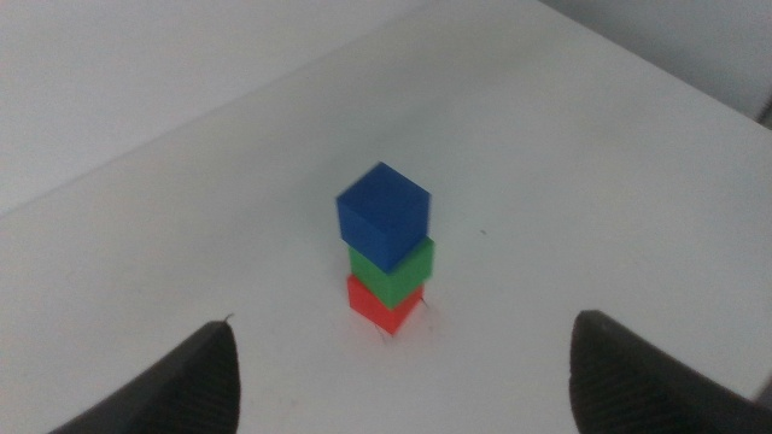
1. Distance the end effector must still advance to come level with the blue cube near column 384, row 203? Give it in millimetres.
272 mm
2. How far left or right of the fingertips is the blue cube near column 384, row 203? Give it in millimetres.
5 mm to the left
